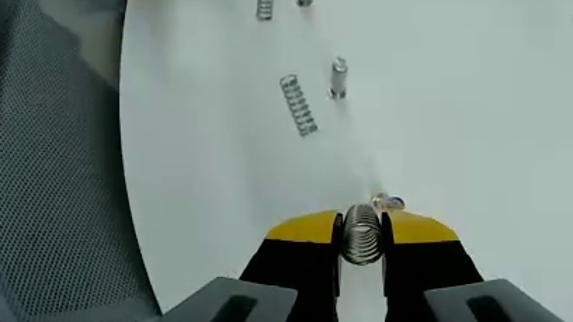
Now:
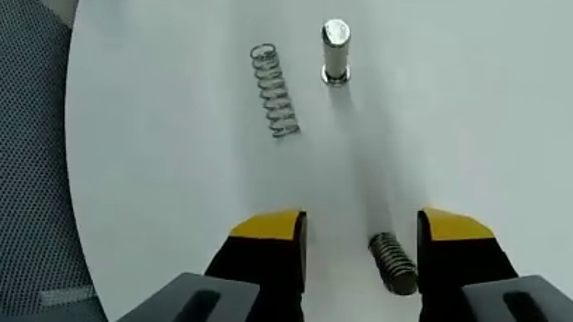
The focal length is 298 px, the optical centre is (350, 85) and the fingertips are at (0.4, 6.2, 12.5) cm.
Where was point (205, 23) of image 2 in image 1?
[242, 64]
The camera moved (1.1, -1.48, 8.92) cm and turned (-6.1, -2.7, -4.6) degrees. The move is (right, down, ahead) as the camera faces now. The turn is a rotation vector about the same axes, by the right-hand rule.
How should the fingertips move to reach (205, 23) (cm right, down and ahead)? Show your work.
Match in image 1: (242, 64)
Lens distortion: too large to triangulate
Depth by eye: about 17.9 cm
Right of the camera: about -9.7 cm
Down from the camera: about -4.1 cm
From the fingertips = (right, down, depth) - fingertips = (-9.7, -4.1, 17.9) - (0.4, 6.2, 12.5) = (-10.1, -10.3, 5.4) cm
Between the fingers? no
